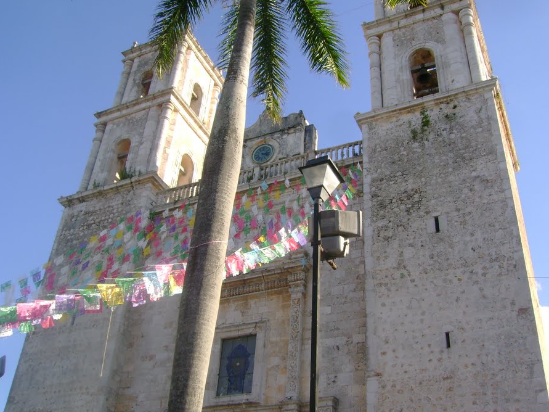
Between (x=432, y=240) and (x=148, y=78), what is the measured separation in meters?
13.2

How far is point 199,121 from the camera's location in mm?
21129

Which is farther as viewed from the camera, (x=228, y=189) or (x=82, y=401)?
(x=82, y=401)

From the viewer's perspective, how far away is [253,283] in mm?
13833

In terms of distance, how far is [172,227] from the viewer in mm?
16143

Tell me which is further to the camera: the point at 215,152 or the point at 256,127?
the point at 256,127

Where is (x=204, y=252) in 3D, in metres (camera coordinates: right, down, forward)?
(-0.84, 0.56, 7.65)

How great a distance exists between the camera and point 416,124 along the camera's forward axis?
47.6 ft

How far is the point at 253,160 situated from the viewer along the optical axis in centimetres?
2125

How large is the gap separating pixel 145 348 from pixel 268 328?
10.2ft

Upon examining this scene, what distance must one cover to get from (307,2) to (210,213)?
567 centimetres

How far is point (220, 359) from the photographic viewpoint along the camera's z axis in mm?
13346

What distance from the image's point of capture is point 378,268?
12516 mm

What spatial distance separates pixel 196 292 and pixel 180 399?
1.24 metres

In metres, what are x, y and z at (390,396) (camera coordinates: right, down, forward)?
(1.97, 3.22, 10.79)

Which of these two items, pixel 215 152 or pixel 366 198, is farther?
pixel 366 198

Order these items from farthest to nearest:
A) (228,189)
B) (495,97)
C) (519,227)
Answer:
(495,97)
(519,227)
(228,189)

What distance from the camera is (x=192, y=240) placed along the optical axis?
7.91m

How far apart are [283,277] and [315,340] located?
7374 millimetres

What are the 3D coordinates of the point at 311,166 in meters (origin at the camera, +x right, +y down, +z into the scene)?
(0.42, -0.45, 7.18)

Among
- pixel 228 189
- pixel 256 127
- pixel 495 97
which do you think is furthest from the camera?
pixel 256 127

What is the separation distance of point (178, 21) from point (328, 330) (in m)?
6.45

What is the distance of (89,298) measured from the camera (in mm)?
11837
